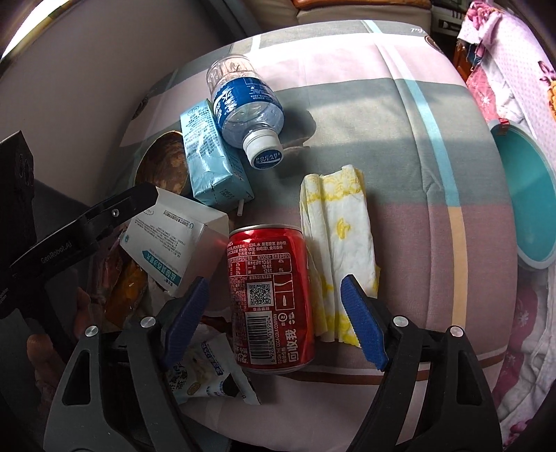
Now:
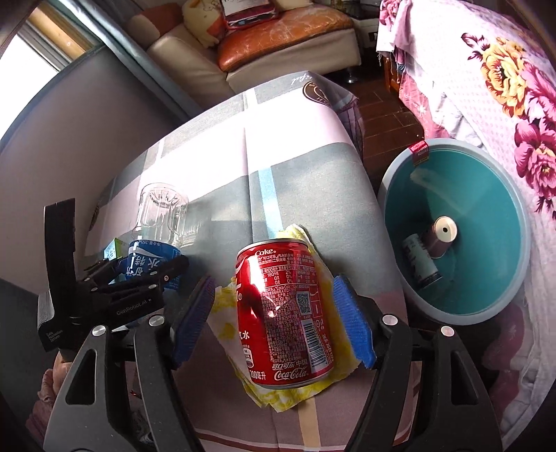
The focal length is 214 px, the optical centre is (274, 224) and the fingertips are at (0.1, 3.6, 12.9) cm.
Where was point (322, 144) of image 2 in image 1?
[454, 83]
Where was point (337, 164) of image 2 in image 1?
[470, 101]
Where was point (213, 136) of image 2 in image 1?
[337, 42]
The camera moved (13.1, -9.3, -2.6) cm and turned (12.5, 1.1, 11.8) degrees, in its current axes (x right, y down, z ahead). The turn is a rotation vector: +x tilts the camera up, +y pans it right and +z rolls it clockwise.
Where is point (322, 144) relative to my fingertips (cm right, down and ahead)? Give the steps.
Match in image 1: (454, 83)
Lens distortion: too large to triangulate
Depth by eye: about 21.4 cm
Right of the camera: about 5.1 cm
Down from the camera: about -8.5 cm
Offset = (right, down, depth) - fingertips = (5.1, -8.5, 21.4) - (0.1, 3.6, 12.9) = (5.0, -12.1, 8.5) cm
Between the fingers? no
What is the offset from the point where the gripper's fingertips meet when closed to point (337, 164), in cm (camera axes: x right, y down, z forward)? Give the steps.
Match in image 1: (470, 101)
Lens distortion: too large to triangulate
Depth by eye: about 19.8 cm
Right of the camera: about 6.1 cm
Down from the camera: about -5.8 cm
Offset = (right, down, depth) - fingertips = (6.1, -5.8, 19.8) - (0.1, 3.6, 12.9) = (6.0, -9.4, 6.9) cm
Between the fingers? no
